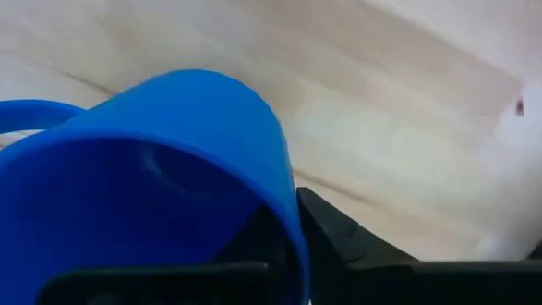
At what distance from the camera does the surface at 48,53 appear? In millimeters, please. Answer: I'd say 143 millimeters.
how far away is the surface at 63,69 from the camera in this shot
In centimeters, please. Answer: 14.6 centimeters from the camera.
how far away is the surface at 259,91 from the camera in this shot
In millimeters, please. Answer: I'd say 153 millimeters.
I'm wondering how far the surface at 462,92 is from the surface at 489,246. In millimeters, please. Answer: Roughly 113 millimeters.
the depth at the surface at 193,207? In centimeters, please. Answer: I'd say 14.9 centimeters.
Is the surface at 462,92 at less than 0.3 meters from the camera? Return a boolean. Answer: true
